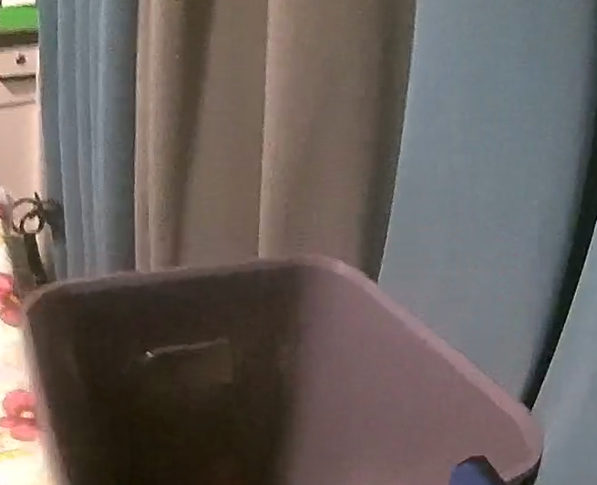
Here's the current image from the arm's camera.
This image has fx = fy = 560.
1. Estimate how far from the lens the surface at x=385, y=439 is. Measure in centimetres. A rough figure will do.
36 centimetres from the camera.
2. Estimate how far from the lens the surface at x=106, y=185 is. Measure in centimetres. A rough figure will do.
59 centimetres from the camera.
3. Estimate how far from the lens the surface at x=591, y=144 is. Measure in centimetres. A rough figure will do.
24 centimetres from the camera.
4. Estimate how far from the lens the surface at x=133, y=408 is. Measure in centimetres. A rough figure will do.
38 centimetres from the camera.
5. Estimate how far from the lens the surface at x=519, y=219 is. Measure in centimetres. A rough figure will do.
27 centimetres from the camera.
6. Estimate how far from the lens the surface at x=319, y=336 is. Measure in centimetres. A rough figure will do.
42 centimetres from the camera.
